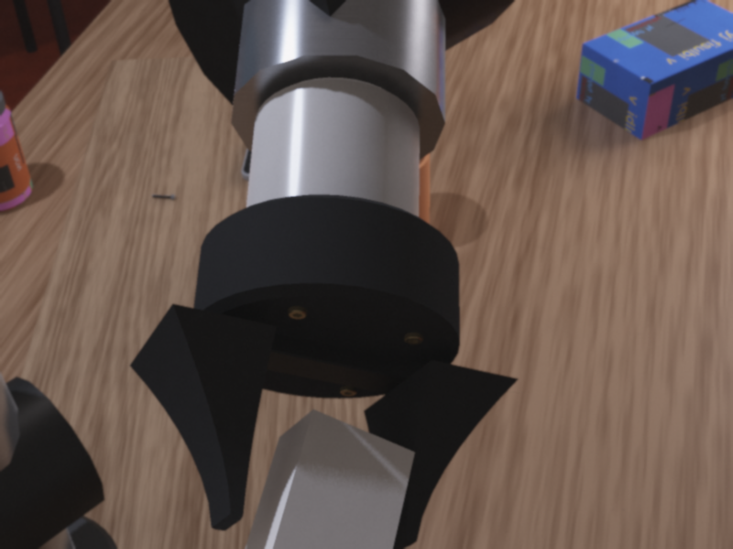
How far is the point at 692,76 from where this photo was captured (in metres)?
1.035

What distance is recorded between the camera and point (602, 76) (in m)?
1.058

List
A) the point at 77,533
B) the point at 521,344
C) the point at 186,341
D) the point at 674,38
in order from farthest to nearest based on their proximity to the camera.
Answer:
the point at 674,38, the point at 521,344, the point at 77,533, the point at 186,341

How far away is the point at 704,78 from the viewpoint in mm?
1048

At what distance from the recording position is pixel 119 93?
114.3cm

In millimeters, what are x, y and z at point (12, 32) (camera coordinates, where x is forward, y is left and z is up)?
(2755, 912, 624)

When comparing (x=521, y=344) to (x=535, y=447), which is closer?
(x=535, y=447)

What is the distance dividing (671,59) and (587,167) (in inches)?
5.39

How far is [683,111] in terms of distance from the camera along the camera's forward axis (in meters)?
1.059

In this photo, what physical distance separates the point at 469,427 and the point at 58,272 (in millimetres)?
699

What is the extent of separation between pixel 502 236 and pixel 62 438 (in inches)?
18.91

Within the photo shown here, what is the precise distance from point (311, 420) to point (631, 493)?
0.509 metres

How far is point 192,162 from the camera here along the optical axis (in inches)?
41.11

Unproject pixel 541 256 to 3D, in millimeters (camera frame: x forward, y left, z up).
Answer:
(923, -151, 15)

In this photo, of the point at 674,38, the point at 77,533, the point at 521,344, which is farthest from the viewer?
the point at 674,38

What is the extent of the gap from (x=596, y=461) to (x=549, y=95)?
48.0 cm

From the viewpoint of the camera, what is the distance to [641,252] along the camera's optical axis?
923 mm

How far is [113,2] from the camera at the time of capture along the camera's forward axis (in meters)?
1.303

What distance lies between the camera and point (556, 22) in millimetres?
1229

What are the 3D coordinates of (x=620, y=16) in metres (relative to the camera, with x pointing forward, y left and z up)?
(1.235, -0.294, 0.299)

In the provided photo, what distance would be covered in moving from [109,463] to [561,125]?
1.847ft

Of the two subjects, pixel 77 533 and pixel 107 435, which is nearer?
pixel 77 533

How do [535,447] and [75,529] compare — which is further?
[535,447]
